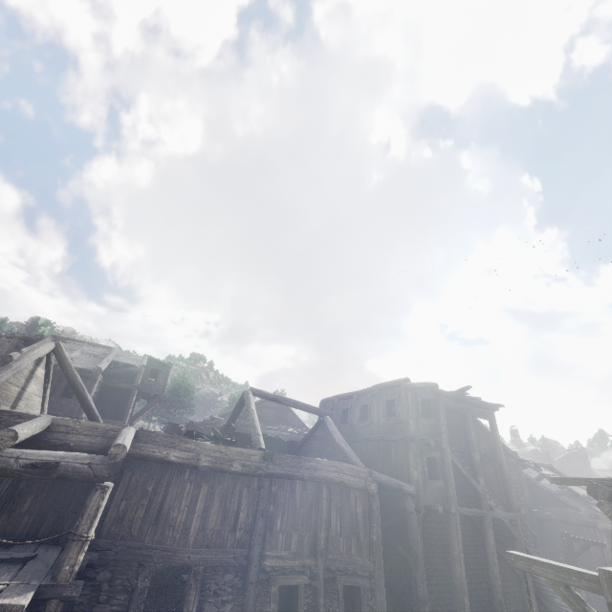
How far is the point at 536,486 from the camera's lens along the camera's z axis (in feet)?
73.5

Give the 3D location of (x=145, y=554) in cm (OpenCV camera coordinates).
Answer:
(-454, 704, 868)

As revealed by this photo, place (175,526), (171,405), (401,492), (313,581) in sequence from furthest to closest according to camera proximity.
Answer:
1. (171,405)
2. (401,492)
3. (313,581)
4. (175,526)

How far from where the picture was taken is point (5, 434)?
6.89 metres

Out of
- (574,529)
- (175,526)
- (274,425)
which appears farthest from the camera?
(274,425)

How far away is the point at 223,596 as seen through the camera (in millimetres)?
9047

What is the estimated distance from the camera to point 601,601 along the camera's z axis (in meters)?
17.7

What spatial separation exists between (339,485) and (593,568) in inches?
764

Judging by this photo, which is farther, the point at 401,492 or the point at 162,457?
the point at 401,492

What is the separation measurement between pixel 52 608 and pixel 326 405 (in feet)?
58.8

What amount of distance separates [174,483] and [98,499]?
2.92 m

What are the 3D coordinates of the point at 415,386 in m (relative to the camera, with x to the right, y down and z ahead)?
(5.88, 4.34, 16.42)

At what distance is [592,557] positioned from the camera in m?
18.7

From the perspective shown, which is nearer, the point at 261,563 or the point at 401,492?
the point at 261,563

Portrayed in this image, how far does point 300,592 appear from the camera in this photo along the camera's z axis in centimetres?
993

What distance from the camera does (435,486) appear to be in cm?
1448

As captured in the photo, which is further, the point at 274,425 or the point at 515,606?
the point at 274,425

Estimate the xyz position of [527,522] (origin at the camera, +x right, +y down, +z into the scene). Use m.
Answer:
(13.93, 13.63, 19.25)

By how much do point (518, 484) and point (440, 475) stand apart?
9.97 meters

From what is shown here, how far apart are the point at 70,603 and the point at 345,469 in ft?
29.3

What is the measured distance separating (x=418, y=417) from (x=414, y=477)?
9.26ft

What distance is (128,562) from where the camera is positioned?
27.8 ft

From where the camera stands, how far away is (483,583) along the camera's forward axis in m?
16.1
